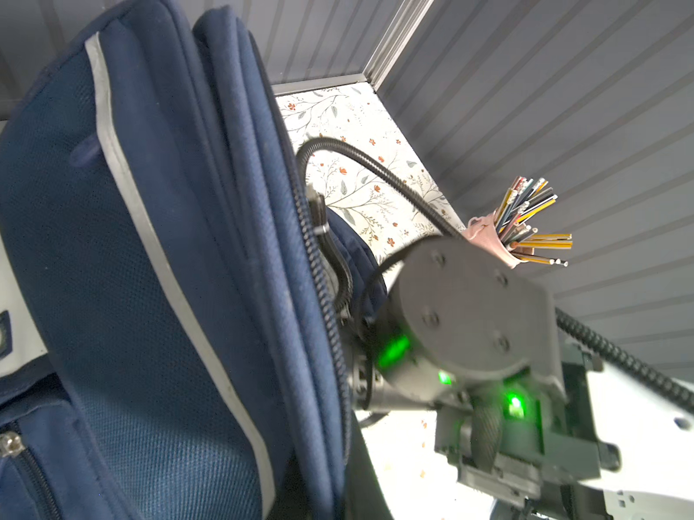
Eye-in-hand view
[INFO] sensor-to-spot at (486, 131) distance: 0.610 metres
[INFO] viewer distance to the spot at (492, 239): 0.490 metres
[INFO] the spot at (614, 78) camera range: 0.465 metres
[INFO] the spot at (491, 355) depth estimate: 0.111 metres
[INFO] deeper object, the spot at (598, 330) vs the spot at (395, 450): the spot at (598, 330)
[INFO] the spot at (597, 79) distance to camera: 0.477 metres
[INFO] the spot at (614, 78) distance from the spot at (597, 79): 0.019 metres
